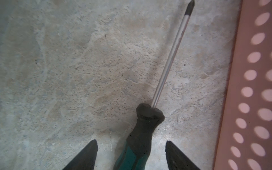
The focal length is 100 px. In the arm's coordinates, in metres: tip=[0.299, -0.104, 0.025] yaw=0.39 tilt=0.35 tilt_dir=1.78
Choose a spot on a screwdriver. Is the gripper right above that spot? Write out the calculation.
Screwdriver: at (141, 132)
Going straight down, the gripper lands at: (132, 141)
Error right in the picture: about 0.009 m
Error up in the picture: about 0.008 m
Picture right, in the arm's axes = (cos(yaw), sin(yaw)) = (cos(0.39), sin(0.39)) = (0.925, 0.380)
Picture up, in the arm's axes = (-sin(yaw), cos(yaw)) = (-0.380, 0.925)
Move = error right * picture right + error up * picture up = 0.009 * (0.925, 0.380) + 0.008 * (-0.380, 0.925) = (0.005, 0.011) m
Goal = tip + move = (0.299, -0.104) + (0.005, 0.011) = (0.304, -0.093) m
Length of the move = sqrt(0.005^2 + 0.011^2) = 0.012 m
Lined up (within 0.02 m)? 0.012 < 0.02, so yes
